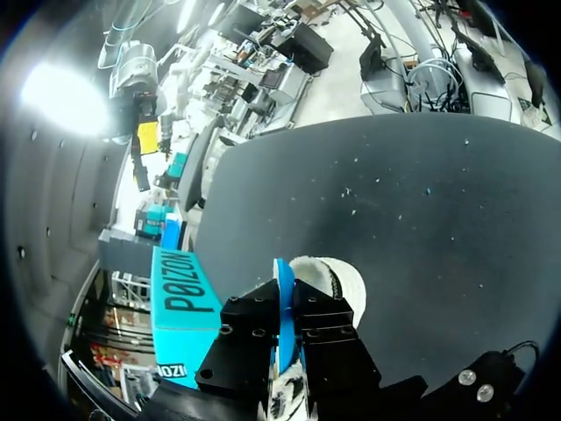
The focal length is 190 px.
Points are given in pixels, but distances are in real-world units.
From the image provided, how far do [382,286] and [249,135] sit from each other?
256.5 centimetres

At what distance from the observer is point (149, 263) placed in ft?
4.42

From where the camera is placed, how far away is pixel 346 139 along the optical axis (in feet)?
0.67

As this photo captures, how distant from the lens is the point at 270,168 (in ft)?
1.06

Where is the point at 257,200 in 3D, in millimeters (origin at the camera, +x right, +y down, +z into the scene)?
(-52, -27, 331)

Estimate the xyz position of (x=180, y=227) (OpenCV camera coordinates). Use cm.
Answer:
(-75.4, 8.6, 116.8)

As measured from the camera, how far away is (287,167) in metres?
0.28

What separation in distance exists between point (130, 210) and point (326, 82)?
4878 millimetres

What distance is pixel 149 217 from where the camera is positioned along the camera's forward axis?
143.4cm

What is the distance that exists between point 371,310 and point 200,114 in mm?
4471

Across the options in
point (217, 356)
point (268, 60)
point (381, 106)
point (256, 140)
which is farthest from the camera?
point (268, 60)

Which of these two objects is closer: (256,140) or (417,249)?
(417,249)

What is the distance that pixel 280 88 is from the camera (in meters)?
1.46

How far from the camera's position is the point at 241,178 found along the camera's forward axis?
41.7cm

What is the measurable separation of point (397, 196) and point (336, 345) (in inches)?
5.33

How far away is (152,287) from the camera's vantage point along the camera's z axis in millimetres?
302

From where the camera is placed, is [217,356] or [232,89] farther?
[232,89]
